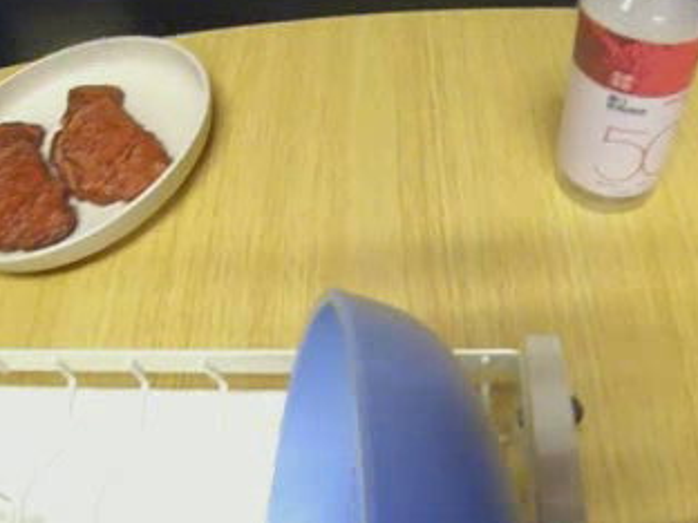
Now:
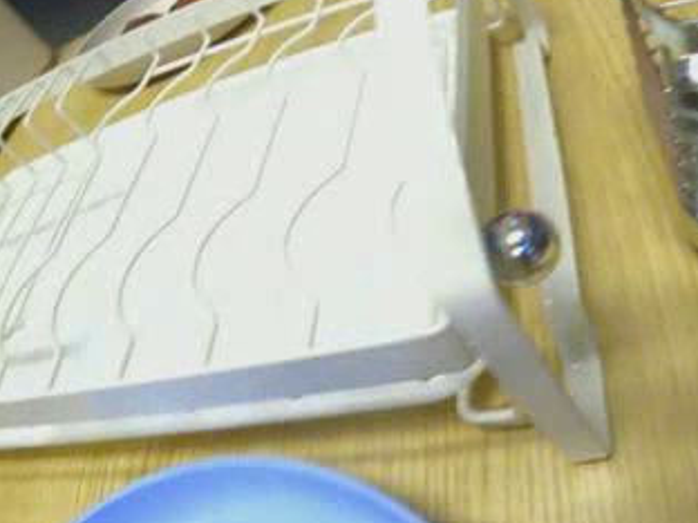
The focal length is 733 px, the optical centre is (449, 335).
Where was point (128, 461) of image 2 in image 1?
out of view
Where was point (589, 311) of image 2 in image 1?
out of view
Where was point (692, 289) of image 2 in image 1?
out of view
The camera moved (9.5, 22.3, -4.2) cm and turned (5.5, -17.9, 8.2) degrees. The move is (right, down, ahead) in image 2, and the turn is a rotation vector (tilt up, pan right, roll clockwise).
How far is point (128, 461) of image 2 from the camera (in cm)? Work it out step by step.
Match in image 1: out of view, so can't triangulate
Depth by eye ~ 24.4 cm
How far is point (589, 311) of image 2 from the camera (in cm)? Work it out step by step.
Match in image 1: out of view, so can't triangulate
Depth by eye ~ 21.6 cm
